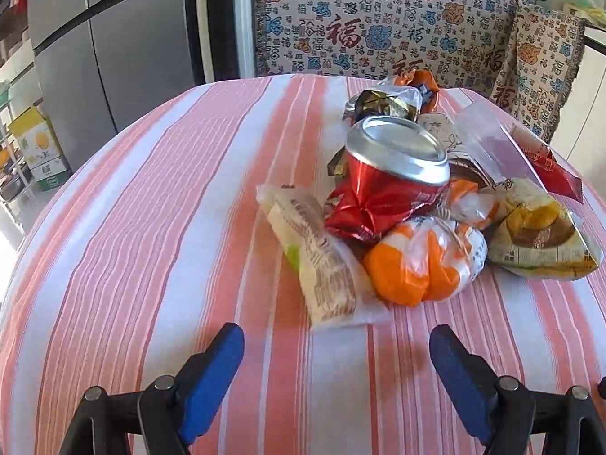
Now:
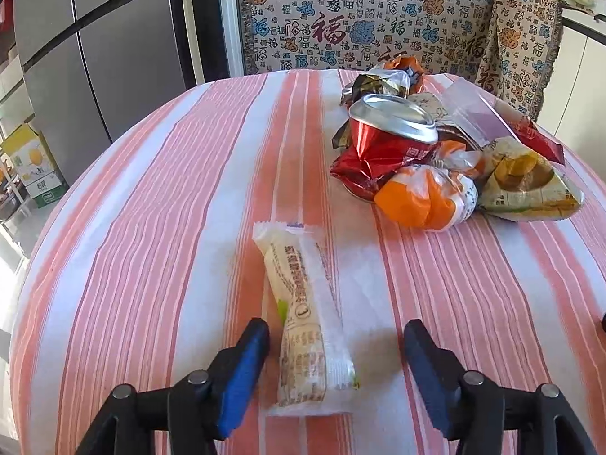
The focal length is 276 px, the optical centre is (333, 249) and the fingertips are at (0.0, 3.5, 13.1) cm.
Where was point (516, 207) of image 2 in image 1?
[527, 265]
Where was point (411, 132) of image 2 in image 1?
[416, 173]
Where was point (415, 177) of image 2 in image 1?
[414, 242]
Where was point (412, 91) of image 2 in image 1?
[423, 111]
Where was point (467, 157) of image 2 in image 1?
[479, 204]
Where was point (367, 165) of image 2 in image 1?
[366, 213]
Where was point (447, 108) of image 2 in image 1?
[461, 135]
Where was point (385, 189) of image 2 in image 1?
[379, 253]
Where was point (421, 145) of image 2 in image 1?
[427, 187]
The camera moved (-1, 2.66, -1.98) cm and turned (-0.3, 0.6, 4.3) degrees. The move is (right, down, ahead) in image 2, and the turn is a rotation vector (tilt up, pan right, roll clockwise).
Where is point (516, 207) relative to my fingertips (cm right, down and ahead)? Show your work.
In image 1: (527, 265)
Lens distortion: too large to triangulate
Depth ≈ 15.3 cm
Right of the camera ≈ 12.2 cm
Down from the camera ≈ -2.8 cm
From the fingertips = (right, down, depth) - fingertips = (12.2, -2.8, 15.3) - (0.0, 3.5, 13.1) = (12.2, -6.3, 2.2) cm
Between the fingers? no
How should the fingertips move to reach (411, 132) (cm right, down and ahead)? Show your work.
In image 1: (416, 173)
Lens distortion: too large to triangulate
Depth ≈ 14.6 cm
Right of the camera ≈ 4.6 cm
Down from the camera ≈ -6.8 cm
From the fingertips = (right, down, depth) - fingertips = (4.6, -6.8, 14.6) - (0.0, 3.5, 13.1) = (4.6, -10.3, 1.5) cm
Between the fingers? no
